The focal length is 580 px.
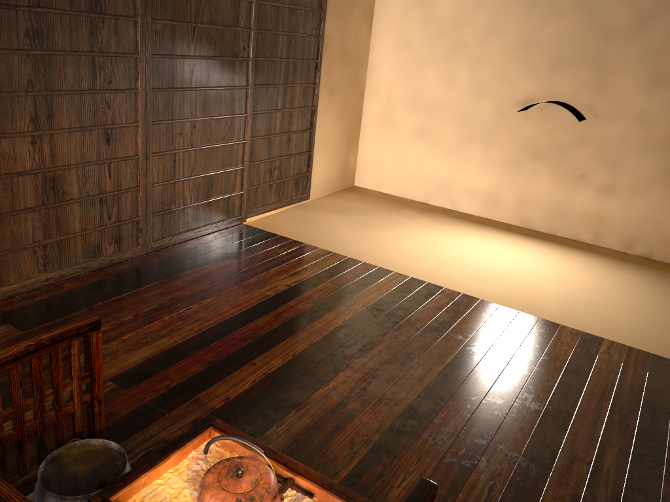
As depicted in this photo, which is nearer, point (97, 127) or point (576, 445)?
point (576, 445)

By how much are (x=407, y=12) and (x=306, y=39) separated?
1.18 meters

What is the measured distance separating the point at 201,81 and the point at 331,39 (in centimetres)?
163

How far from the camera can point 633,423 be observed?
2.45m

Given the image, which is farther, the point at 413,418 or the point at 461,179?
the point at 461,179

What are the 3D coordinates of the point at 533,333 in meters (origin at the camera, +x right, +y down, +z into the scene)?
(1.08, 0.54, 3.16)

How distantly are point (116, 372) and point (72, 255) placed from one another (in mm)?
1069

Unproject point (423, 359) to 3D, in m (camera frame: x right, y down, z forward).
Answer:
(0.42, 0.60, 2.78)

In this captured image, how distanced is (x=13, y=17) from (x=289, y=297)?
191 centimetres

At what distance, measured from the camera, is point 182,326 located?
2.84m

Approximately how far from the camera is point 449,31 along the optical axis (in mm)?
5088

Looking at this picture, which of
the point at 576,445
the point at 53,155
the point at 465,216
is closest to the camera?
the point at 576,445

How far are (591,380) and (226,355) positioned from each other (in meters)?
1.72

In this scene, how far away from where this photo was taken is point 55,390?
5.85 ft

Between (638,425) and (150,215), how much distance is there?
9.34 feet

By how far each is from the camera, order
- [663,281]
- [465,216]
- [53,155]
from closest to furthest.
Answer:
[53,155]
[663,281]
[465,216]

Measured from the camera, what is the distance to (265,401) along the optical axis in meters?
2.34

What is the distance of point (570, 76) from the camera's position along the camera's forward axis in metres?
4.66

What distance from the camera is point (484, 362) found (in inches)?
111

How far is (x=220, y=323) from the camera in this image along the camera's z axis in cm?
291

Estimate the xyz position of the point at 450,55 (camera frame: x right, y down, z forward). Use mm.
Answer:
(1022, -1579, 5131)

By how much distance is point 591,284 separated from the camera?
4027mm

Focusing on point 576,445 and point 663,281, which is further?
point 663,281
